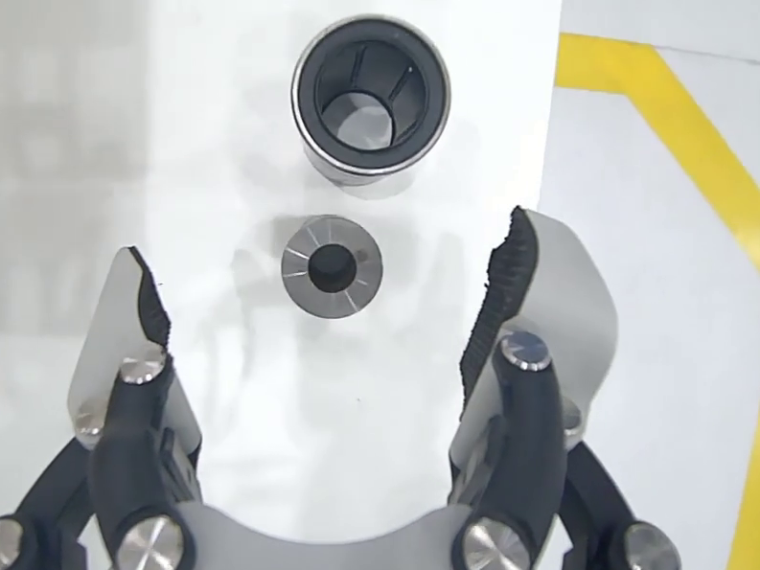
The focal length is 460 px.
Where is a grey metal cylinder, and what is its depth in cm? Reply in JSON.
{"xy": [370, 83], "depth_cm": 19.1}
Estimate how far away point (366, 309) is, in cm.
22.0
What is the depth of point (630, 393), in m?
0.812
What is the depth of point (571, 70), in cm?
78.3
